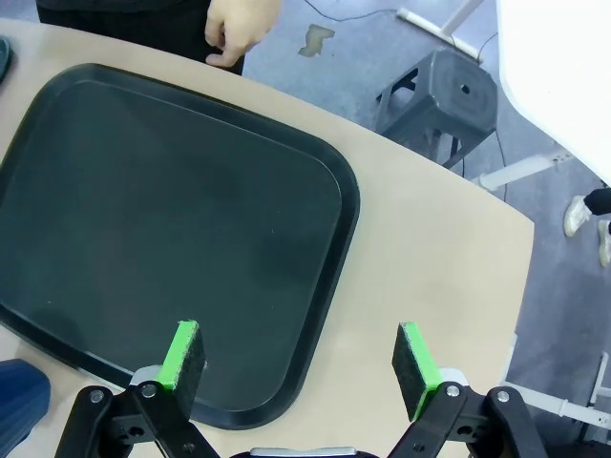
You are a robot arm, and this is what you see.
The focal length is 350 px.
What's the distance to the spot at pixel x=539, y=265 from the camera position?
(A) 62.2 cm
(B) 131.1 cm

B

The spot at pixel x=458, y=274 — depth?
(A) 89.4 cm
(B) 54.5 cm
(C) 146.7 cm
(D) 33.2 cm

D

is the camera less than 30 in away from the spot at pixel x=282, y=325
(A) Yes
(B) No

A

